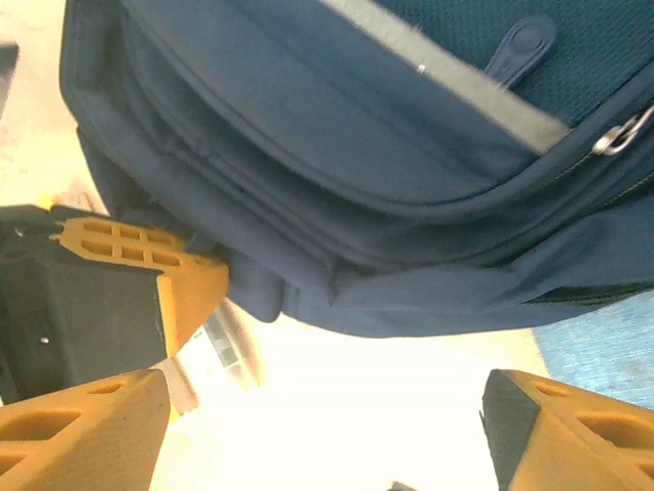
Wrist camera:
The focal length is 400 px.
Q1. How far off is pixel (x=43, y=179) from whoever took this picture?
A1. 14.8 in

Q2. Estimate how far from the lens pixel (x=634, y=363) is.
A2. 6.7 in

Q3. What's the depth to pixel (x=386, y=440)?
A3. 8.9 in

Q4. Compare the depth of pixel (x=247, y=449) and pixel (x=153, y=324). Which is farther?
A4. Pixel (x=247, y=449)

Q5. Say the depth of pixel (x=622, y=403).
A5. 2.9 in

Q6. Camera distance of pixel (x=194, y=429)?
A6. 11.7 in

